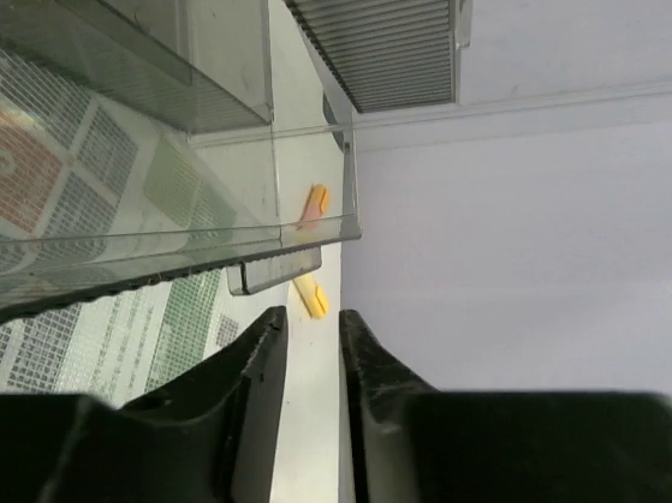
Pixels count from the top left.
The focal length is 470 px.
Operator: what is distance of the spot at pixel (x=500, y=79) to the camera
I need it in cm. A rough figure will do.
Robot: 61
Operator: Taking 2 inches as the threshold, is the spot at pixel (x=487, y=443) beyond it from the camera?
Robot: No
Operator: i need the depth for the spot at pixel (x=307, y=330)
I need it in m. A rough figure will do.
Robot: 0.49
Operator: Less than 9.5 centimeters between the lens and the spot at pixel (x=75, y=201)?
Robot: No
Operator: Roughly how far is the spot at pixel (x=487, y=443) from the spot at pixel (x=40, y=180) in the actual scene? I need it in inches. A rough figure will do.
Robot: 8
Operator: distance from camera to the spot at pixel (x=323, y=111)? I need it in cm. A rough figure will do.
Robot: 62
